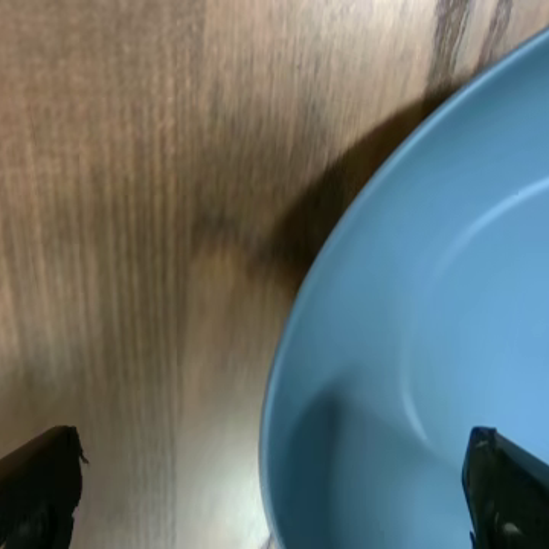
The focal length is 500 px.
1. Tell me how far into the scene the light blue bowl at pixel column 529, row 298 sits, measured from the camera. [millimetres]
144 millimetres
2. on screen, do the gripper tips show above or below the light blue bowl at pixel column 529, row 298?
below
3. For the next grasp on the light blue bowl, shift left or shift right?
right
